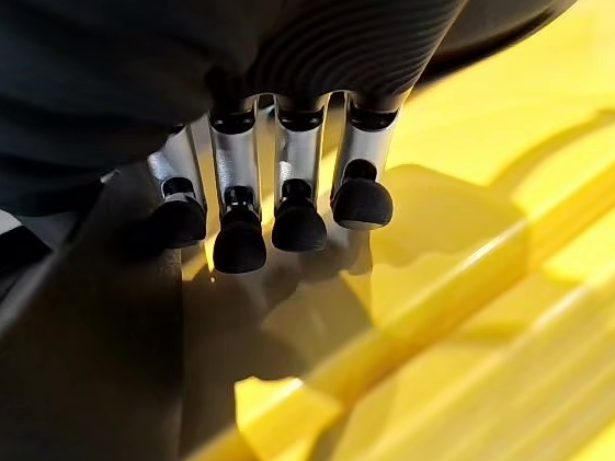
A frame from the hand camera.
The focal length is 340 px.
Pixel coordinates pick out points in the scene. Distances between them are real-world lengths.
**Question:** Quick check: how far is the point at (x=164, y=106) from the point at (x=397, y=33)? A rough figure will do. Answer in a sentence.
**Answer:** Going straight from the point at (x=164, y=106) to the point at (x=397, y=33) covers 46 mm.

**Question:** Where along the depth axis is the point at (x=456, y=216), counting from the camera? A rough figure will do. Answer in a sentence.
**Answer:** Relative to the camera, the point at (x=456, y=216) sits at a depth of 148 mm.

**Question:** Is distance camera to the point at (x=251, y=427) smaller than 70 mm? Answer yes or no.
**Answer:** no

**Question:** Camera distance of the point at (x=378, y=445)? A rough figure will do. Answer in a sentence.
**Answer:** The distance from the camera to the point at (x=378, y=445) comes out to 114 mm.

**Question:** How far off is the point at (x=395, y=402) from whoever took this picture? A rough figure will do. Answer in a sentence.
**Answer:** The camera is separated from the point at (x=395, y=402) by 122 mm.

